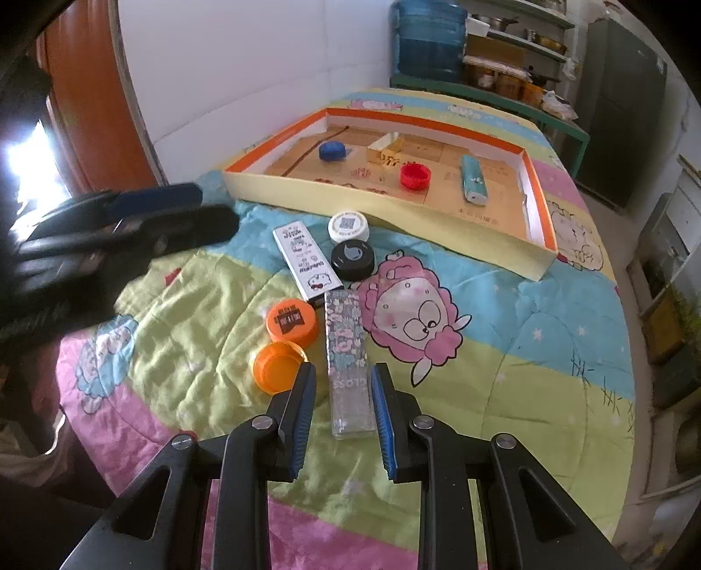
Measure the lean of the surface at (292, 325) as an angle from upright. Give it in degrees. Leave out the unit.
88
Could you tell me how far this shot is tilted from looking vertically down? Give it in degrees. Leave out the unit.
38
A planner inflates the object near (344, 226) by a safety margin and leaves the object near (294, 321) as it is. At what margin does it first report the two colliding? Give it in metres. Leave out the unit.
0.06
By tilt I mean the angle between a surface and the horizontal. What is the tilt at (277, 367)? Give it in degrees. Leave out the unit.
12
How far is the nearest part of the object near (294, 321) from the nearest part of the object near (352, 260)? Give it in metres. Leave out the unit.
0.03
